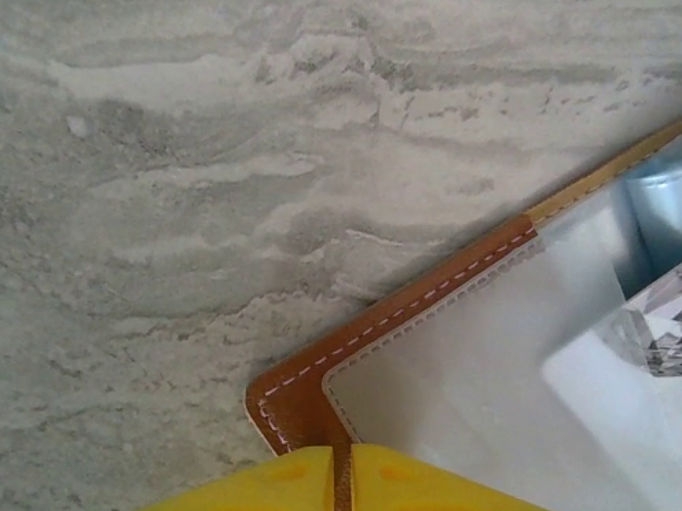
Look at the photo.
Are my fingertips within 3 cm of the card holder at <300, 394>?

yes

